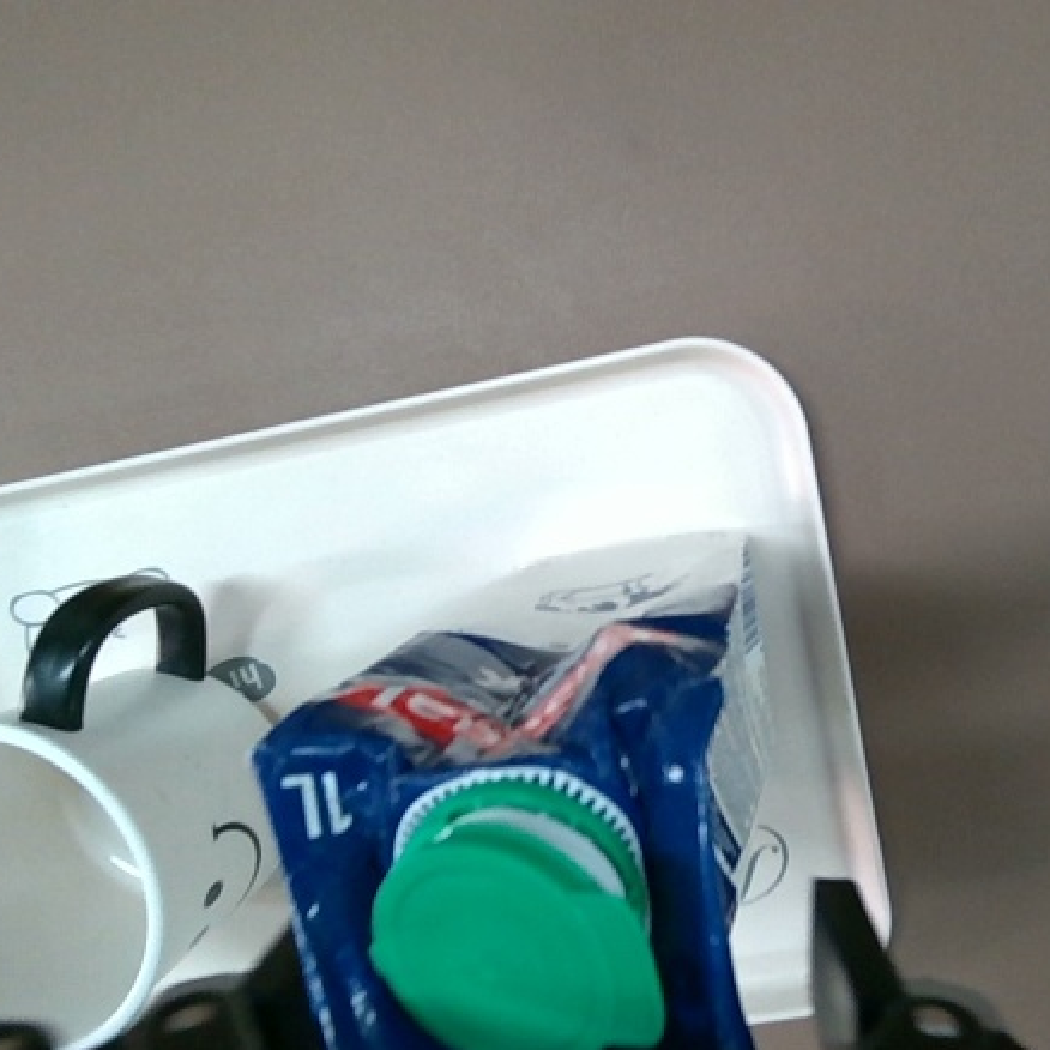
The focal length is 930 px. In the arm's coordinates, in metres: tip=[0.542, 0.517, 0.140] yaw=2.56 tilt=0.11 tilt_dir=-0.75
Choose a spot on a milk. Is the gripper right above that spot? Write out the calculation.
Milk: pixel (547, 840)
Where the gripper would land: (669, 721)
Offset right in the image ~ 0.005 m (measured parallel to the ground, though from here the point appears left of the landing spot)
Offset up in the image ~ 0.039 m (measured parallel to the ground, though from here the point appears below the landing spot)
Image right, in the arm's axes = (cos(yaw), sin(yaw)) = (cos(2.56), sin(2.56)) = (-0.836, 0.549)
Image up, in the arm's axes = (-sin(yaw), cos(yaw)) = (-0.549, -0.836)
Move = offset right * image right + offset up * image up = 0.005 * (-0.836, 0.549) + 0.039 * (-0.549, -0.836) = (-0.026, -0.030) m
New position = tip + move = (0.542, 0.517) + (-0.026, -0.030) = (0.516, 0.487) m
Distance to move = sqrt((-0.026)**2 + (-0.030)**2) = 0.040 m
Lined up (within 0.02 m)? 0.040 >= 0.02, so no
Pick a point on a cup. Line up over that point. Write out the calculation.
Cup: pixel (32, 873)
Where the gripper would land: (669, 721)
Offset right in the image ~ -0.199 m
Offset up in the image ~ -0.042 m
Image right, in the arm's axes = (cos(yaw), sin(yaw)) = (cos(2.56), sin(2.56)) = (-0.836, 0.549)
Image up, in the arm's axes = (-sin(yaw), cos(yaw)) = (-0.549, -0.836)
Move = offset right * image right + offset up * image up = -0.199 * (-0.836, 0.549) + (-0.042) * (-0.549, -0.836) = (0.189, -0.074) m
New position = tip + move = (0.542, 0.517) + (0.189, -0.074) = (0.731, 0.443) m
Distance to move = sqrt(0.189**2 + (-0.074)**2) = 0.203 m
Lined up already (within 0.02 m)? 0.203 >= 0.02, so no
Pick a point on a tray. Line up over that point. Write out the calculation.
Tray: pixel (801, 550)
Where the gripper would land: (669, 721)
Offset right in the image ~ 0.042 m
Offset up in the image ~ 0.056 m
Image right, in the arm's axes = (cos(yaw), sin(yaw)) = (cos(2.56), sin(2.56)) = (-0.836, 0.549)
Image up, in the arm's axes = (-sin(yaw), cos(yaw)) = (-0.549, -0.836)
Move = offset right * image right + offset up * image up = 0.042 * (-0.836, 0.549) + 0.056 * (-0.549, -0.836) = (-0.066, -0.024) m
New position = tip + move = (0.542, 0.517) + (-0.066, -0.024) = (0.476, 0.493) m
Distance to move = sqrt((-0.066)**2 + (-0.024)**2) = 0.070 m
Lined up already (within 0.02 m)? 0.070 >= 0.02, so no
